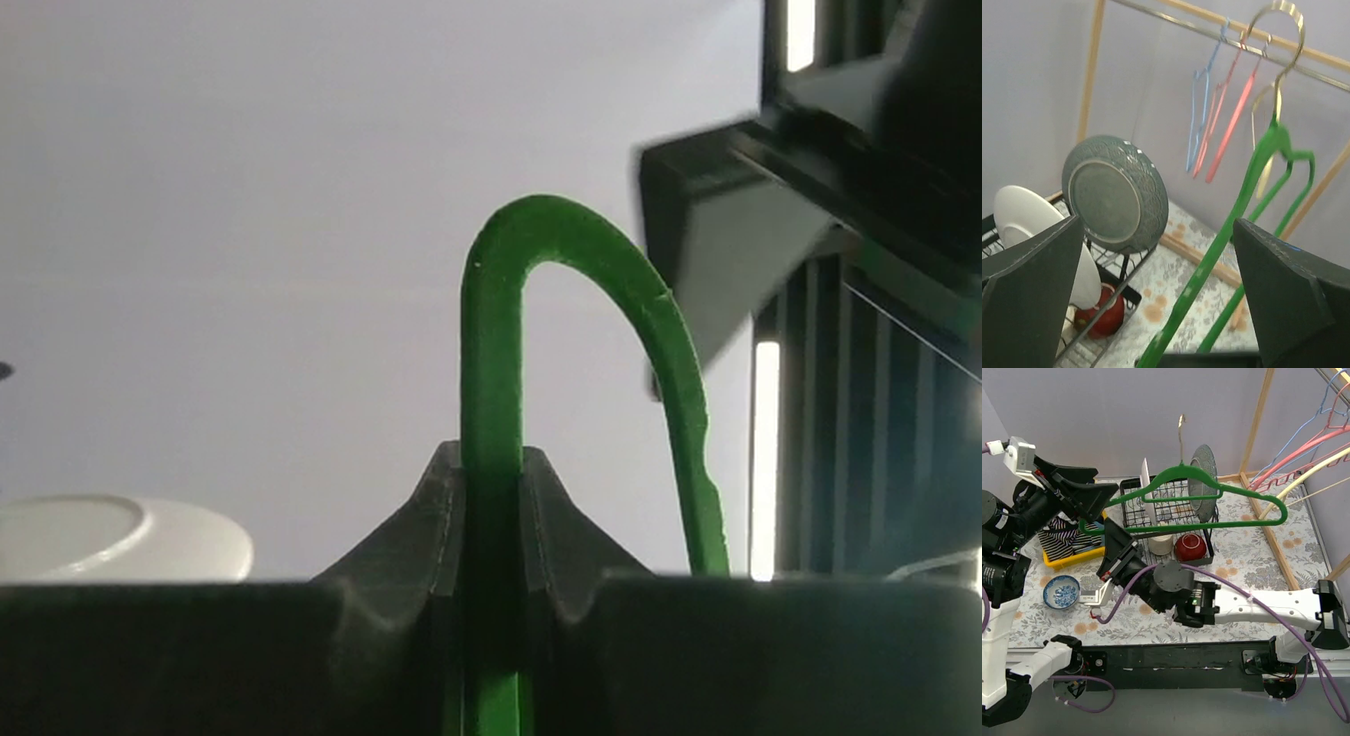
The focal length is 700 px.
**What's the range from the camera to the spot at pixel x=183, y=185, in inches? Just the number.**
27.1

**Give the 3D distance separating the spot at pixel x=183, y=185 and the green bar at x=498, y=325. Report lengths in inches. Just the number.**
26.1

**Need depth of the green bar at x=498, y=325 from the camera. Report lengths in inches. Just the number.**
4.9

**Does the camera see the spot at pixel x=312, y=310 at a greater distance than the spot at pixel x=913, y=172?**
Yep

